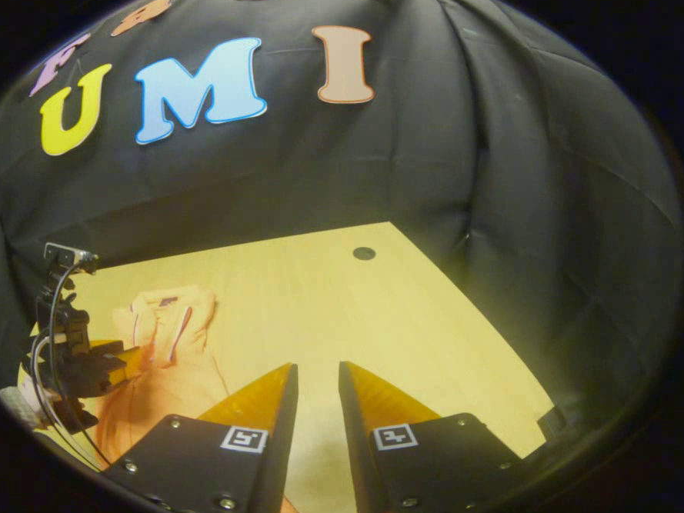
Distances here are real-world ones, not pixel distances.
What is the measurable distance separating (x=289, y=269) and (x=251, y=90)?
1.599 feet

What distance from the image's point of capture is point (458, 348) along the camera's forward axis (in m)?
0.330

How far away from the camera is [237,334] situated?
14.29 inches

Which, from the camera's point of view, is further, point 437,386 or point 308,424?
point 437,386

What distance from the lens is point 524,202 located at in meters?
0.489

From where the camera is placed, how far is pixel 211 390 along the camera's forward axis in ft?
0.841

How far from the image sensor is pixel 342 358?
1.078ft

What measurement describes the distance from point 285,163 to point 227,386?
53.4 cm

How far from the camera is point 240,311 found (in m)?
0.413

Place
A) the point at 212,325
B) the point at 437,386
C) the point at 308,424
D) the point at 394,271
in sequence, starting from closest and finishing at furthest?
the point at 308,424
the point at 437,386
the point at 212,325
the point at 394,271

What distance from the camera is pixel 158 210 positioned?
492 mm

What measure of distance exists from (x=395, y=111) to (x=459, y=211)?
0.375m

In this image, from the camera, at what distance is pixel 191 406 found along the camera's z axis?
225 mm

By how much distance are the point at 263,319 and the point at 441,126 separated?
27.13 inches

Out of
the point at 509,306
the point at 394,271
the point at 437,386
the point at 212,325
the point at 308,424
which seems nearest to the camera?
the point at 308,424

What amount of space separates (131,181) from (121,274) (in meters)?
0.298

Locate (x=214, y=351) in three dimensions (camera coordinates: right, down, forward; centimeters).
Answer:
(-19.9, 17.1, 32.5)

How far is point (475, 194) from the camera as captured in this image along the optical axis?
630mm

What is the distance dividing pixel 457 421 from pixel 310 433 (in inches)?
9.50

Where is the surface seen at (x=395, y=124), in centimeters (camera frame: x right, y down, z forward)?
(14.6, -38.7, 54.5)

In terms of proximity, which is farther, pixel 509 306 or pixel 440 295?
pixel 509 306

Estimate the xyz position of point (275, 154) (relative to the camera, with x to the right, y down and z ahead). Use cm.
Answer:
(-15.3, -27.3, 52.1)

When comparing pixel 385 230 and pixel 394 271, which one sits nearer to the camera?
pixel 394 271
